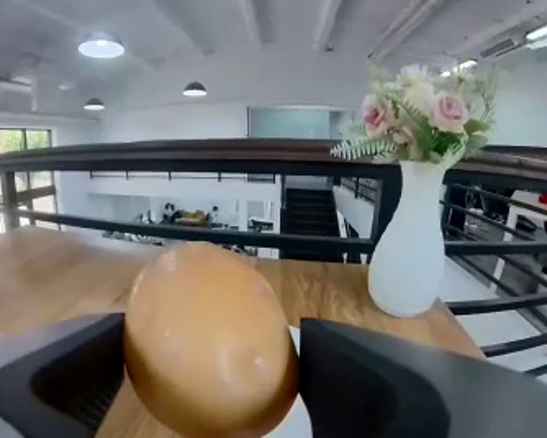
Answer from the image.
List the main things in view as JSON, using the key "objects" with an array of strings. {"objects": ["rounded orange-brown object", "black gripper fingers", "wooden table", "white vase", "flowers", "dark railing", "staircase", "ceiling lamps", "window"]}
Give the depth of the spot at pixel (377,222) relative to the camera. Approximately 58.8 cm.
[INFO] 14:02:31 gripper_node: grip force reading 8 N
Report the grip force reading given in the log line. 8 N
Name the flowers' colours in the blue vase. The vase is white; its flowers are pink and cream.
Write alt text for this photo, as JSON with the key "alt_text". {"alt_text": "A gripper holds a rounded orange-brown object above a wooden table, beside a white vase of flowers and a dark railing."}
